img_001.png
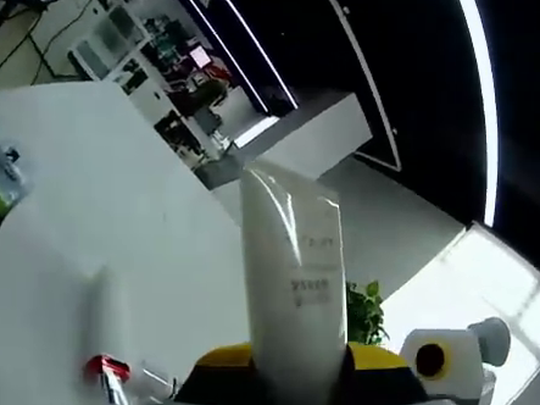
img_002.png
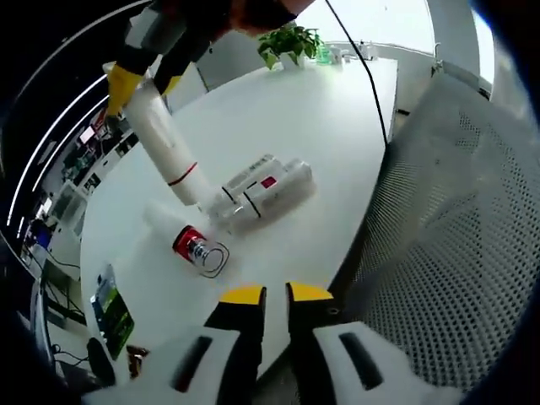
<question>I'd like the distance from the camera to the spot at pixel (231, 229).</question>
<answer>That's 0.21 m.</answer>
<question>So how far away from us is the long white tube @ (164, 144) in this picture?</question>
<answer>It's 0.14 m away.</answer>
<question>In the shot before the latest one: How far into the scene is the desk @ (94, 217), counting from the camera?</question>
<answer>Maybe 0.32 m.</answer>
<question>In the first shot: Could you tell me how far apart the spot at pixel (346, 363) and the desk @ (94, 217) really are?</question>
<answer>~0.39 m</answer>
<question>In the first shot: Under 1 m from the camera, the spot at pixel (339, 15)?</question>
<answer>no</answer>
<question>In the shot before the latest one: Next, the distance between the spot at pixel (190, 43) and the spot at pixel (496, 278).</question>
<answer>About 5.71 m.</answer>
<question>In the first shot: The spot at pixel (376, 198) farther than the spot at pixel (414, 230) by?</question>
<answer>The gap is 0.64 m.</answer>
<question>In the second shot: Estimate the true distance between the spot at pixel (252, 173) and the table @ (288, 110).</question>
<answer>About 0.27 m apart.</answer>
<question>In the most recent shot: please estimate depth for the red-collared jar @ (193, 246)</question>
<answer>0.17 m or so.</answer>
